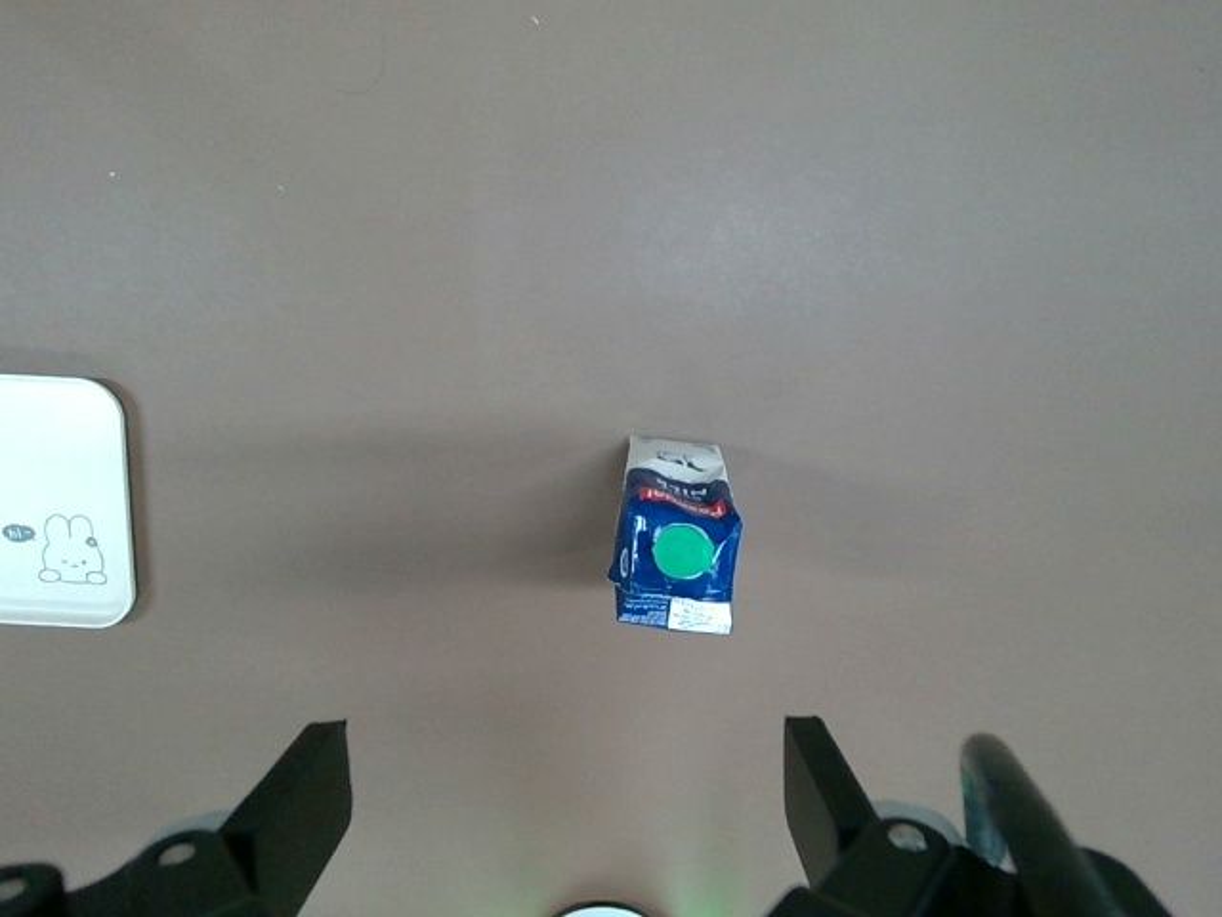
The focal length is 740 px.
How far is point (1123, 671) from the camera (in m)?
0.65
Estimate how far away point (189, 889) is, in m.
0.10
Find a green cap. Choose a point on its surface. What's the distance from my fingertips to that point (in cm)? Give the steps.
Where the fingertips would meet: at (567, 730), depth ≈ 16.4 cm
Green cap: at (684, 553), depth ≈ 43.2 cm
Ahead = object depth - fingertip depth = 43.2 - 16.4 = 26.8 cm
Right of the fingertips ≈ 5.1 cm
Down from the fingertips ≈ -0.6 cm
Total distance = √(ahead² + right² + down²) = √(26.8² + 5.1² + (-0.6)²) = 27.3 cm
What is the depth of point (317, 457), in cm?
62.5
